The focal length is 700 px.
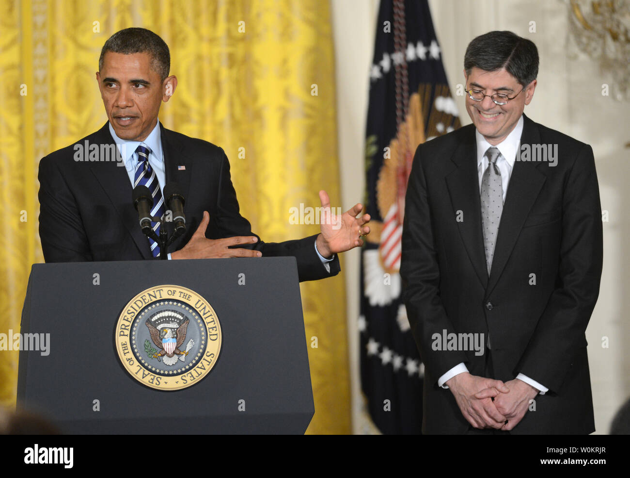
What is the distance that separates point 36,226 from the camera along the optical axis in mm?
4027

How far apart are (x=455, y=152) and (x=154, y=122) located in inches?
44.0

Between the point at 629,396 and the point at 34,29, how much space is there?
3999mm

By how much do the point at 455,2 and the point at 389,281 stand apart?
168 cm

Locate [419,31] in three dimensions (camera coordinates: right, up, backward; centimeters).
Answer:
(59, 117, -396)

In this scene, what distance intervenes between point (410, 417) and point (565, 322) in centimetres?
177

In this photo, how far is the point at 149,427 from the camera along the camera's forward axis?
169 cm

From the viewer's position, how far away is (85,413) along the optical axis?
5.52ft

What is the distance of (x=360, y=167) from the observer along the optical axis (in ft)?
13.4

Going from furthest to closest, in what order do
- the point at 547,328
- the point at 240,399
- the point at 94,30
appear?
1. the point at 94,30
2. the point at 547,328
3. the point at 240,399

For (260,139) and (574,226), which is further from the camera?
(260,139)

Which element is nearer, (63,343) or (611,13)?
(63,343)

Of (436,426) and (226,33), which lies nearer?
(436,426)

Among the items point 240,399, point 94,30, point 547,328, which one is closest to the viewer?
point 240,399

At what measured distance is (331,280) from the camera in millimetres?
4105

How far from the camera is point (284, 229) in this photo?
4.07 metres

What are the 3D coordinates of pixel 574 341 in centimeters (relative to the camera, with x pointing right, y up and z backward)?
(85, -34, -230)

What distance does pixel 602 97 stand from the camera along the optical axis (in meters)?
4.13

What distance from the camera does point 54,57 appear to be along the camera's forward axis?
402 centimetres

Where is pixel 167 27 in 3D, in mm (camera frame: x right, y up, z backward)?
(-848, 1214, -4047)

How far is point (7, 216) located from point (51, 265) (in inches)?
97.6

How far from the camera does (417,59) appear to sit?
13.0 feet

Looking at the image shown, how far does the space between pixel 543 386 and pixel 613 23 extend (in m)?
2.74
